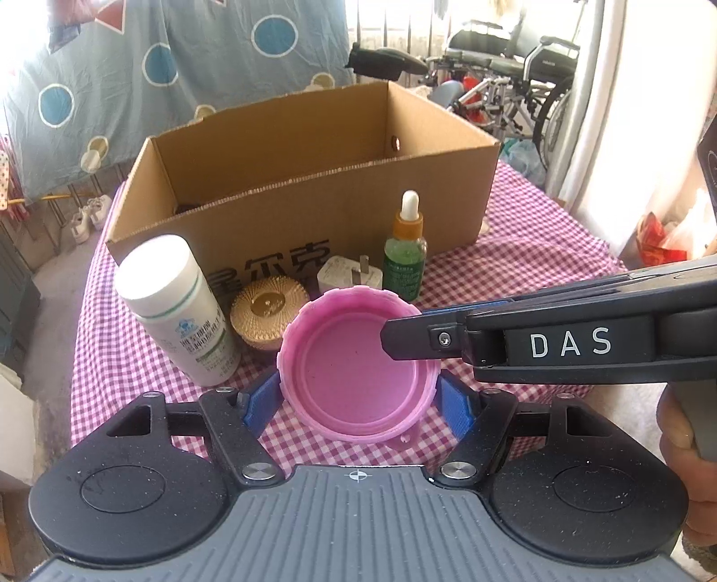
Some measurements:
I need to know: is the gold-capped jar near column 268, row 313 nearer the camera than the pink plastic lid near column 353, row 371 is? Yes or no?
No.
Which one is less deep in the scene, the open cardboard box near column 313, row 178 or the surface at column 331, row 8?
open cardboard box near column 313, row 178
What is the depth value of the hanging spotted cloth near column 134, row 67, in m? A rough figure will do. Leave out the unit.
0.91
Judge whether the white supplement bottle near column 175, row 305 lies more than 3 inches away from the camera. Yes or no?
Yes.
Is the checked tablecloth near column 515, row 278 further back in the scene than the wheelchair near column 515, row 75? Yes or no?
No.
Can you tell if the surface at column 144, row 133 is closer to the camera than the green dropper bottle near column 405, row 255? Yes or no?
No.
